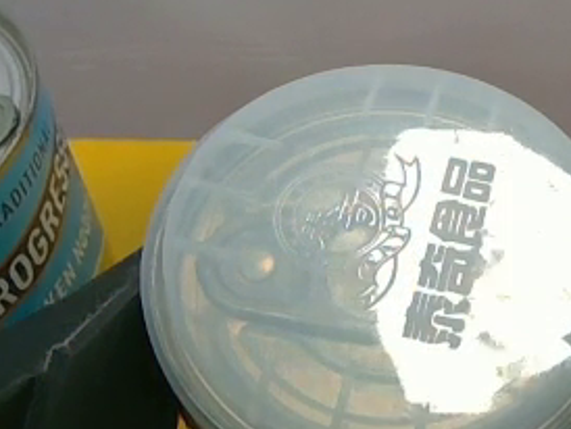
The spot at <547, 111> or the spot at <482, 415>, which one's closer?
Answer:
I'd say the spot at <482, 415>.
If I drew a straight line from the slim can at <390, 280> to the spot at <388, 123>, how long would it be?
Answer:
Around 2.5 cm.
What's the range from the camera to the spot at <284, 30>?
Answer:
Looks like 47.2 cm.
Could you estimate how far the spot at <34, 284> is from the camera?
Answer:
That's 18.4 cm.
